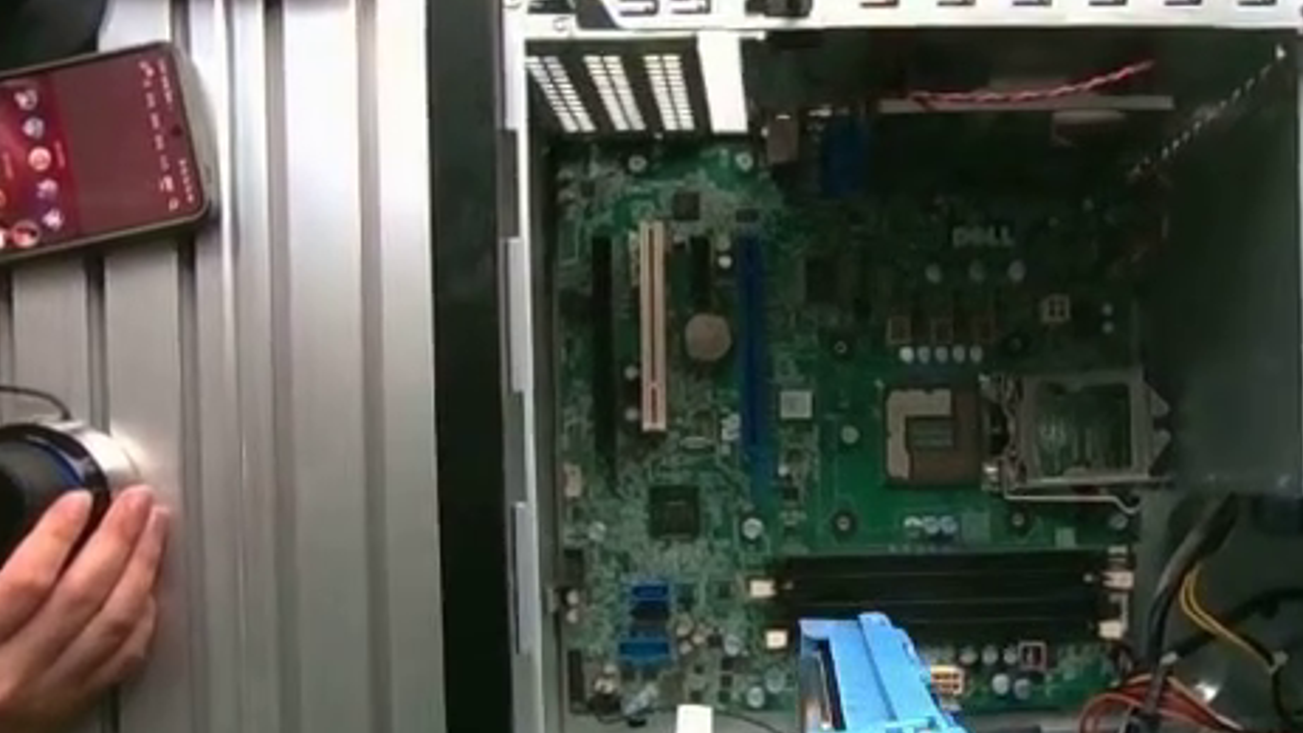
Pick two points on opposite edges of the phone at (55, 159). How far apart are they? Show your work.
True size ≈ 7.9 cm
Endpoints: (38, 67), (73, 249)
Size in the image = √((73 - 38)² + (249 - 67)²) = 185 px
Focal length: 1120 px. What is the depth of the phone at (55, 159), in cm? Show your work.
Depth = focal length · true size / size in the image = 1120 · 7.9 / 185 = 47.8 cm
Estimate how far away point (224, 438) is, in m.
0.487
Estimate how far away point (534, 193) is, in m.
0.397
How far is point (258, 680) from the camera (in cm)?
49.0
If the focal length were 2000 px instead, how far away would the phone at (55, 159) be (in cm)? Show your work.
Depth = focal length · true size / size in the image = 2000 · 7.9 / 185 = 85.4 cm
